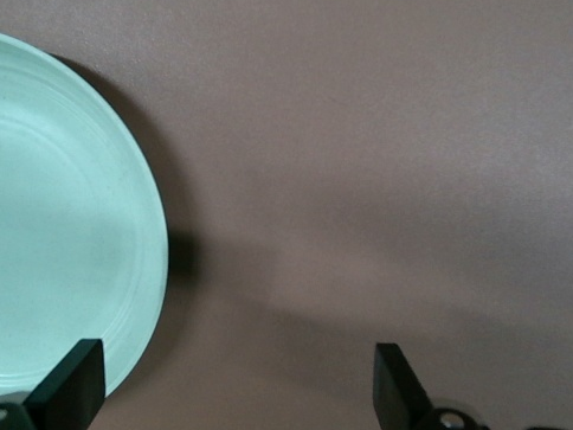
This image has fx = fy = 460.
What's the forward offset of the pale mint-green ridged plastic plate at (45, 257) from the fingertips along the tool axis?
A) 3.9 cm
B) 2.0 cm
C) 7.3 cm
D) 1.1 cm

C) 7.3 cm

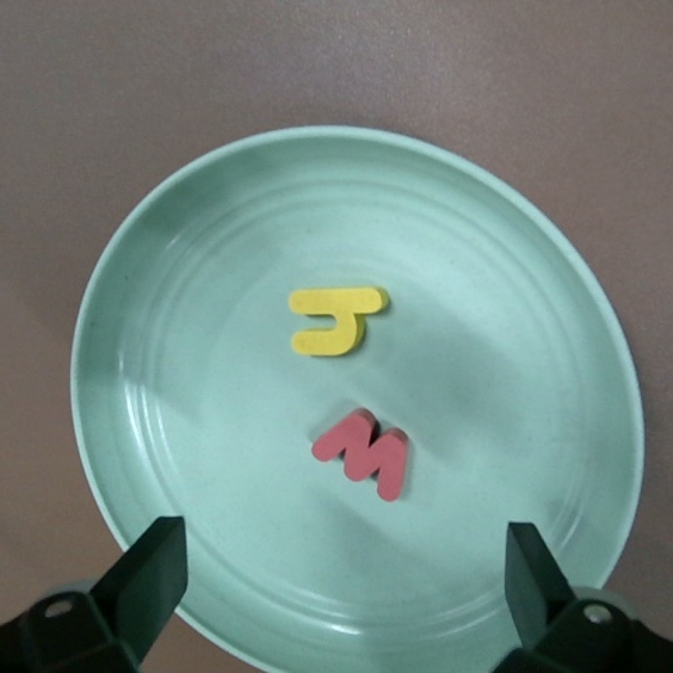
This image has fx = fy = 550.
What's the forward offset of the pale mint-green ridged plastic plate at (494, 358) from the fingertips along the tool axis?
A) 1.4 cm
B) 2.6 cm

B) 2.6 cm

